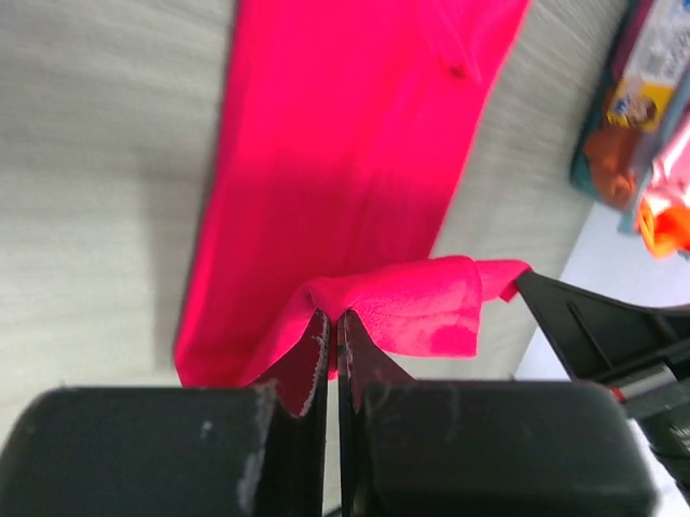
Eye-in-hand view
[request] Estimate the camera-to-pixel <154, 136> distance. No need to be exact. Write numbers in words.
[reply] eighteen centimetres
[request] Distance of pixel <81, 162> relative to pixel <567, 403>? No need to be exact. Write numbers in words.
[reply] eighteen centimetres
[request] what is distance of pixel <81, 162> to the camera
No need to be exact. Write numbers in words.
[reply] sixteen centimetres
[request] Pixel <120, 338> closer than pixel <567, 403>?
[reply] no
